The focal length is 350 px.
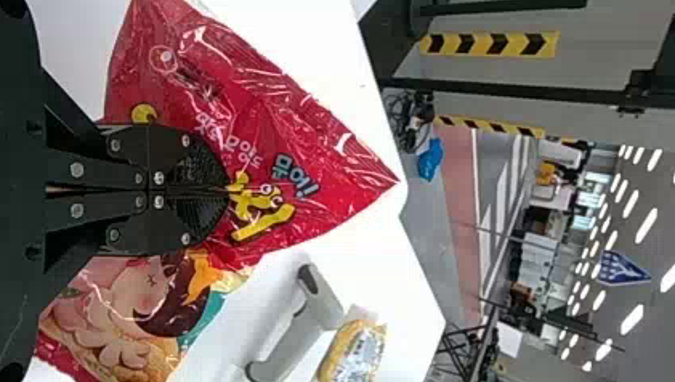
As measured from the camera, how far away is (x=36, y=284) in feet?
0.38

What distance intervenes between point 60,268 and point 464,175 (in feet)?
13.87

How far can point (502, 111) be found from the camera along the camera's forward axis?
7.750 ft

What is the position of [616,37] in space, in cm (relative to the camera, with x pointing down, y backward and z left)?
(-78.9, -177.2, -143.5)

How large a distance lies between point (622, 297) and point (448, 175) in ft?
21.98

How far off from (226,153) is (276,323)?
35.5cm

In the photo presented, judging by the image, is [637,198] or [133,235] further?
[637,198]

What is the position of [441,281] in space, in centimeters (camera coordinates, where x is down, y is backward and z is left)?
(114.5, -438.6, -131.3)

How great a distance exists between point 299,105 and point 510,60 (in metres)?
2.32

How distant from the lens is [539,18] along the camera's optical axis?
6.581 ft

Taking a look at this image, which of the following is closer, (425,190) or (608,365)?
(425,190)

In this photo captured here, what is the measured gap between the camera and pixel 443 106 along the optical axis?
8.523 ft

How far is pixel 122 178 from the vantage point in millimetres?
156

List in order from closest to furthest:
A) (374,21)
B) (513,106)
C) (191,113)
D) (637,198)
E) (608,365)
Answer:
(191,113) < (374,21) < (513,106) < (608,365) < (637,198)

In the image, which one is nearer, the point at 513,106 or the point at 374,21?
the point at 374,21

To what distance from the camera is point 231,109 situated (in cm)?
20.8

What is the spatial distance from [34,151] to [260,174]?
0.374 feet

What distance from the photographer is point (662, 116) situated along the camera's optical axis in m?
1.85

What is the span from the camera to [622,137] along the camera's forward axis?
2.05 m

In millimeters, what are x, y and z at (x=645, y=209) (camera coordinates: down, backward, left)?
(412, -7685, -6850)

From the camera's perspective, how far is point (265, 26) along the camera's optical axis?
1.220 feet

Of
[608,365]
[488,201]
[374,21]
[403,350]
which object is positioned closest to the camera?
[403,350]

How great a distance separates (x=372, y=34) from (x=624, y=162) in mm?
10263
